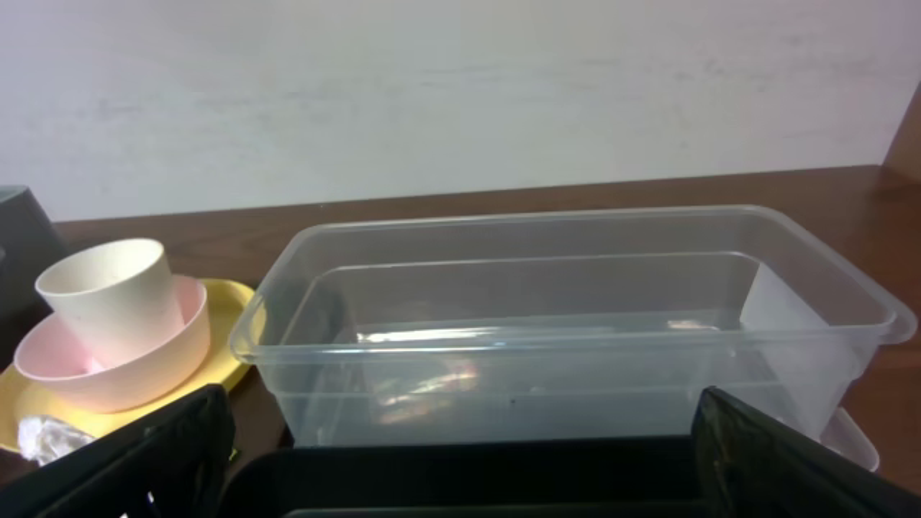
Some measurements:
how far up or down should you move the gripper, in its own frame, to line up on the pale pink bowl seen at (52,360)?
Shift 0.124 meters down.
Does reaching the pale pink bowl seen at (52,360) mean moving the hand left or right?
Looks like left.
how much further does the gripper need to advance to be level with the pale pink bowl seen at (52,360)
Estimated 0.183 meters.
